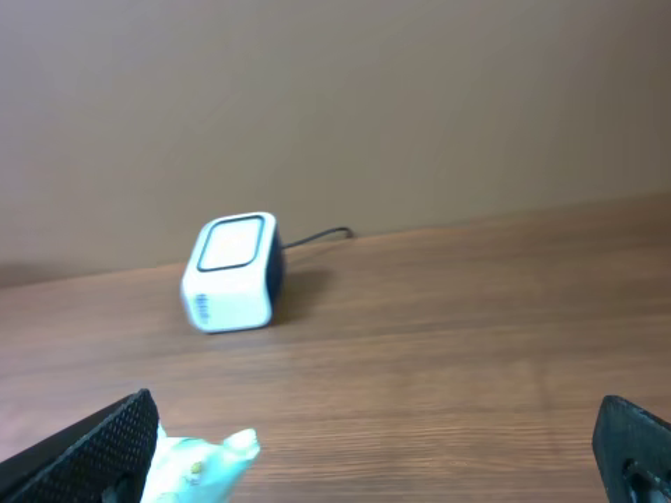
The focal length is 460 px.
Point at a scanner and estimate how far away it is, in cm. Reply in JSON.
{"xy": [231, 273], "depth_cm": 46.6}
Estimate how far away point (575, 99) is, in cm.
54.1
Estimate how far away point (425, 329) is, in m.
0.424
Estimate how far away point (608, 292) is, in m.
0.420
